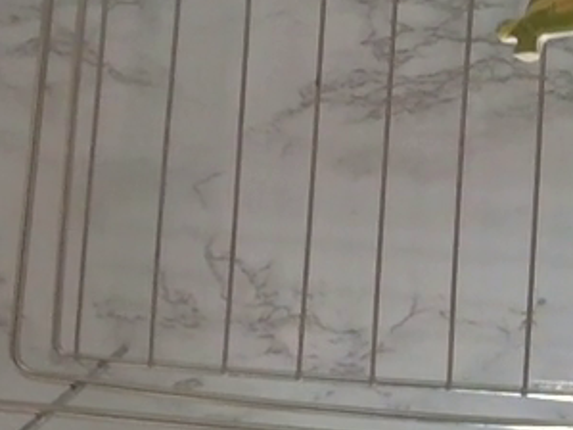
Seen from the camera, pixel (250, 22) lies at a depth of 33.8 cm.
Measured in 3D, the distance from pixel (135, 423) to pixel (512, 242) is 18.2 cm.
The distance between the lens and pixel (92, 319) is 33.8 cm.
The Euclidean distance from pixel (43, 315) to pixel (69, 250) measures 3.1 cm.
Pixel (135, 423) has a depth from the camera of 33.3 cm.
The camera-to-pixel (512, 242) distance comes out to 31.9 cm.
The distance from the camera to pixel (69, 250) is 34.1 cm.
